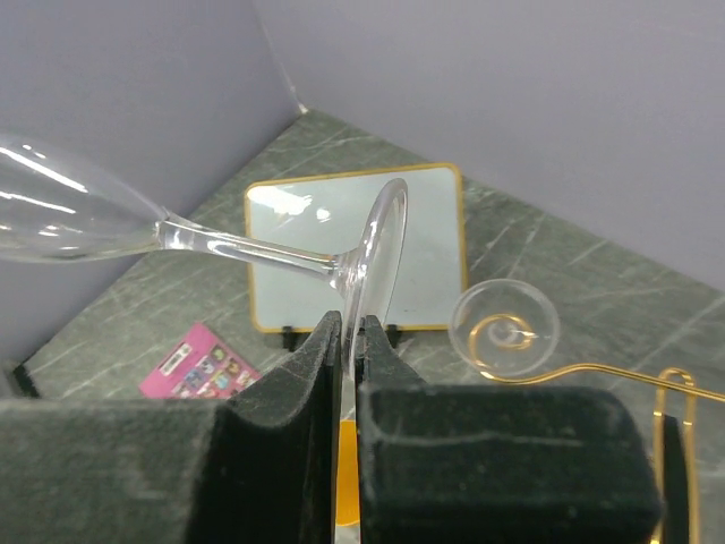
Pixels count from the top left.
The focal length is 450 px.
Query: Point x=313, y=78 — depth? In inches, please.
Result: 33.0 inches
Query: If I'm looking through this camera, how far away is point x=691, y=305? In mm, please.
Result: 534 millimeters
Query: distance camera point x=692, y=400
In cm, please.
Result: 47.4 centimeters
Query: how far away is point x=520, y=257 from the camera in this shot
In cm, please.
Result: 62.5 centimeters
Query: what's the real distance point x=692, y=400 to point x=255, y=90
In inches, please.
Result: 33.3 inches
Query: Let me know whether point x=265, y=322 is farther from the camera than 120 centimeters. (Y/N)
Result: N
